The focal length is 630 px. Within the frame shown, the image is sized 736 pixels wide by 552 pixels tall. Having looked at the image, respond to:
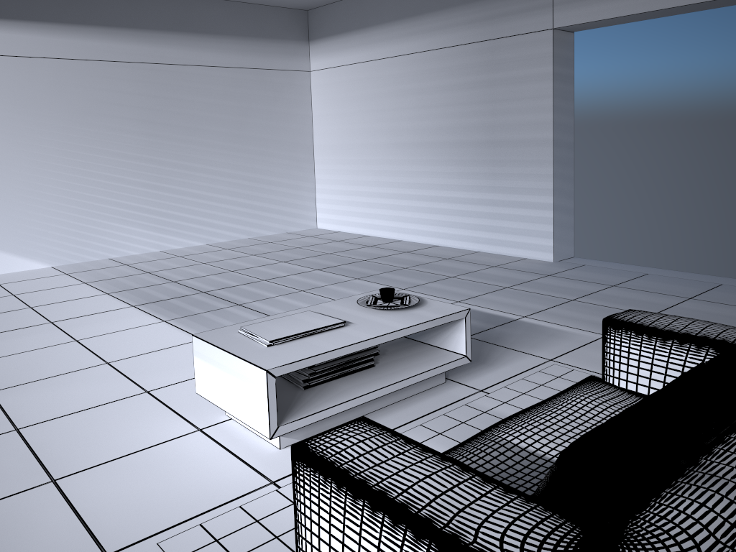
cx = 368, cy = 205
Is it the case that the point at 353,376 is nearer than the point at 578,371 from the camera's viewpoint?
Yes

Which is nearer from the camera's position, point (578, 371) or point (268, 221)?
point (578, 371)

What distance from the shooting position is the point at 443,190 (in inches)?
283

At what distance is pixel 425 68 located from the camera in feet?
23.7

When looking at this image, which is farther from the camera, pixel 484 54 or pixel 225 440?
pixel 484 54

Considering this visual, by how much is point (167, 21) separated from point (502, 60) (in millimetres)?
3960

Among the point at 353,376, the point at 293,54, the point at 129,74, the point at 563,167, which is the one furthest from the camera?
the point at 293,54

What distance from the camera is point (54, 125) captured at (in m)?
6.77

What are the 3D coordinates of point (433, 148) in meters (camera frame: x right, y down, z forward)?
(0.75, -0.65, 7.23)

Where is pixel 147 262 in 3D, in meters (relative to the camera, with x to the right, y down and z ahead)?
(-2.40, 0.62, 6.89)

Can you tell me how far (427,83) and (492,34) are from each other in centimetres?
102

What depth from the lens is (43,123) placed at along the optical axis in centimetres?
670

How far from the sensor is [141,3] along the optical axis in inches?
287

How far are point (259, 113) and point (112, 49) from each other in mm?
1985

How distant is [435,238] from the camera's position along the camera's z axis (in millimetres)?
7343

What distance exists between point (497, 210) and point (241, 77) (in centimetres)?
378

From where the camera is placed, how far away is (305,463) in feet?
4.78

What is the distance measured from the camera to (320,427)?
2.74 m

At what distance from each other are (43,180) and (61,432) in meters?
4.60

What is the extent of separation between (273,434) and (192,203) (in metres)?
5.74

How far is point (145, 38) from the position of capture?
7353 millimetres

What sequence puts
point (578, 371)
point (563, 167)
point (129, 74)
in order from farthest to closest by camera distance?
point (129, 74) > point (563, 167) > point (578, 371)

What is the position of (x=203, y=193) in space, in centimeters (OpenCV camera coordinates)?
(-206, -15, 794)
